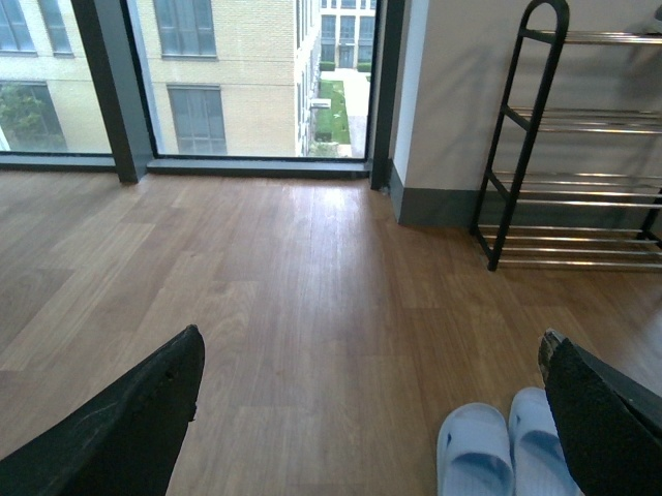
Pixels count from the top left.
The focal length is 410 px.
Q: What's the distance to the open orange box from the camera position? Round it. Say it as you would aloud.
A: no open orange box visible
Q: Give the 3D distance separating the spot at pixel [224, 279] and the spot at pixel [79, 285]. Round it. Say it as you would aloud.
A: thirty-three centimetres
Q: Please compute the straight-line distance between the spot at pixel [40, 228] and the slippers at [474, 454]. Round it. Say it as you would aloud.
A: one hundred twenty-seven centimetres
